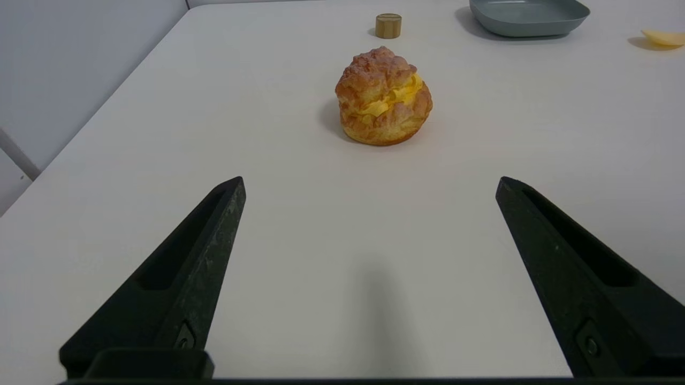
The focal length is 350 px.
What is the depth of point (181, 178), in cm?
25.9
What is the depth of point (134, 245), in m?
0.22
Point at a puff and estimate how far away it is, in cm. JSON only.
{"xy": [381, 89], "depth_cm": 25.5}
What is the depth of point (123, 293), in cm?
7.3
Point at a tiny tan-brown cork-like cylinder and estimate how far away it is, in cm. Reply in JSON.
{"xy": [388, 20], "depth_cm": 41.4}
